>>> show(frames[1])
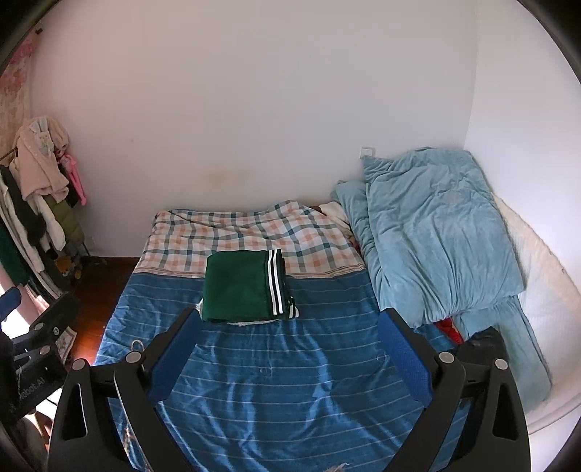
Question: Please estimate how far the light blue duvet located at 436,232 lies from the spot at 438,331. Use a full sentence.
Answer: Going straight from the light blue duvet located at 436,232 to the spot at 438,331 covers 53.1 cm.

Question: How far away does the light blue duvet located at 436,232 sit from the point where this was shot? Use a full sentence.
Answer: The light blue duvet located at 436,232 appears at a camera distance of 104.3 cm.

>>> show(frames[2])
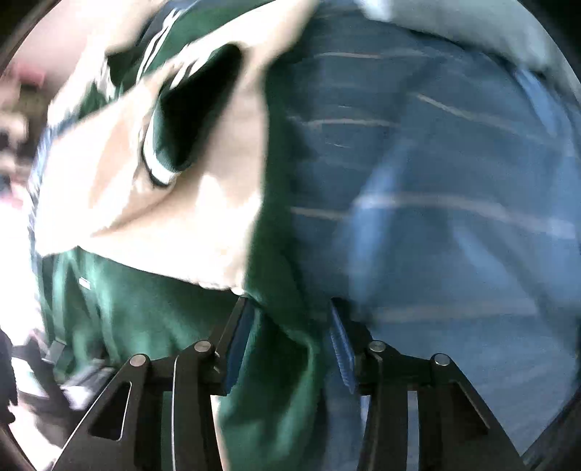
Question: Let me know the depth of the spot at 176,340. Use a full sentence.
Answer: The distance from the camera to the spot at 176,340 is 10.5 cm.

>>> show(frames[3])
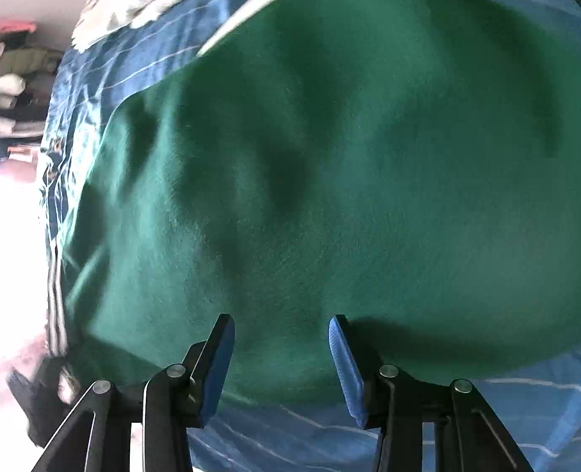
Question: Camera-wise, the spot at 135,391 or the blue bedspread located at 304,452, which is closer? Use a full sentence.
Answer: In the depth comparison of the spot at 135,391 and the blue bedspread located at 304,452, the closer one is the spot at 135,391.

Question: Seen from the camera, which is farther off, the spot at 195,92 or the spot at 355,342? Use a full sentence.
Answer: Of the spot at 195,92 and the spot at 355,342, the more remote from the camera is the spot at 195,92.

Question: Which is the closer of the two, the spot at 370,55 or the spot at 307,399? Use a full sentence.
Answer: Of the spot at 370,55 and the spot at 307,399, the camera is closer to the spot at 370,55.

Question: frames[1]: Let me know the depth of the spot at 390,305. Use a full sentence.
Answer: The distance between the lens and the spot at 390,305 is 92.0 cm.

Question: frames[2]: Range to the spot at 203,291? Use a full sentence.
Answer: In camera coordinates, the spot at 203,291 has a depth of 11.0 cm.

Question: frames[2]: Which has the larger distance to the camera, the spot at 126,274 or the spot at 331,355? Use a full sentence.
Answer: In terms of distance to the camera, between the spot at 126,274 and the spot at 331,355 the larger belongs to the spot at 126,274.

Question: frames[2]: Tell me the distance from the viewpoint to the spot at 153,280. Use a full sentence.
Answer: Looking through the camera, the spot at 153,280 is about 11.5 cm away.

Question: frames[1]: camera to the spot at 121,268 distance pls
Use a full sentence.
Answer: In camera coordinates, the spot at 121,268 has a depth of 169.5 cm.

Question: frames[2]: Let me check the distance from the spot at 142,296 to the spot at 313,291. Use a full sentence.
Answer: A straight line from the spot at 142,296 to the spot at 313,291 would be 10.5 cm long.

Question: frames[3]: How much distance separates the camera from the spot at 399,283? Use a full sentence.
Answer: The camera sees the spot at 399,283 at a depth of 10.1 cm.

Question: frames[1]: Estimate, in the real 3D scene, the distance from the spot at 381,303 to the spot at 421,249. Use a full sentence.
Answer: From the spot at 381,303 to the spot at 421,249 it is 36.6 cm.

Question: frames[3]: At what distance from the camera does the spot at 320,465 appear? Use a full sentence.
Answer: In camera coordinates, the spot at 320,465 has a depth of 11.7 cm.

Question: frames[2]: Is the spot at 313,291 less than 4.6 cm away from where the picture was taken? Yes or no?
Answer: No

